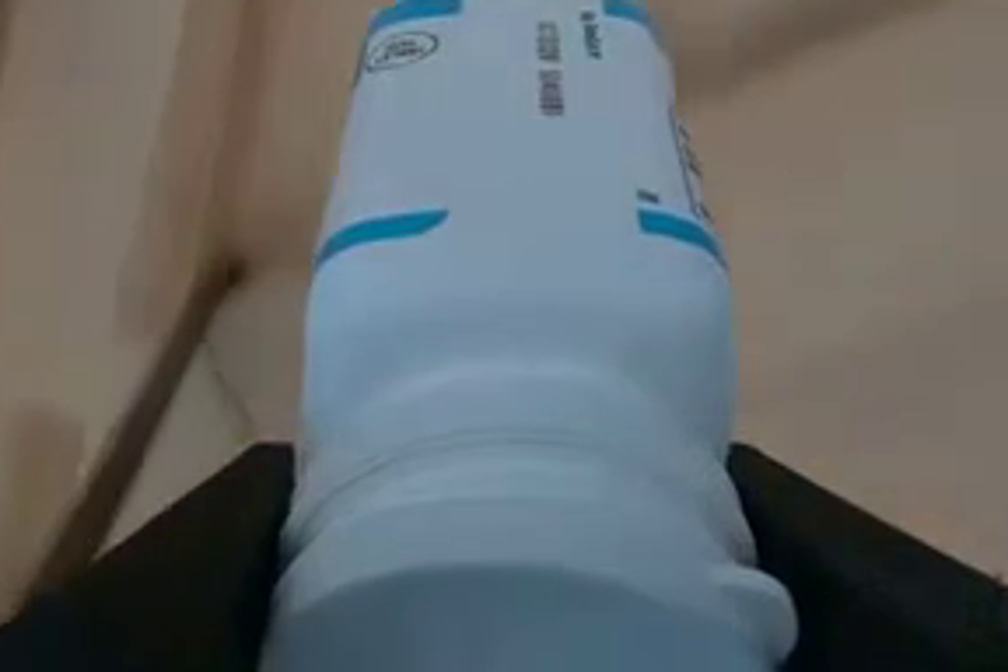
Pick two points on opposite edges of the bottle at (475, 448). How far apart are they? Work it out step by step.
Physical span ≈ 3.6 cm
Edges: (301, 425), (734, 483)
Apparent span = √((734 - 301)² + (483 - 425)²) = 437 px
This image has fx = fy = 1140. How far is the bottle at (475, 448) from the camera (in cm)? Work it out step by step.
Depth = focal length · physical span / apparent span = 1140 · 3.6 / 437 = 9.4 cm
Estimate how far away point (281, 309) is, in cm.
28.5
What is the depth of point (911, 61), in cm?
26.8
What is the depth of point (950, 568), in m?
0.080
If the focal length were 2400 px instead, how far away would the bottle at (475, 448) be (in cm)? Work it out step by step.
Depth = focal length · physical span / apparent span = 2400 · 3.6 / 437 = 19.8 cm
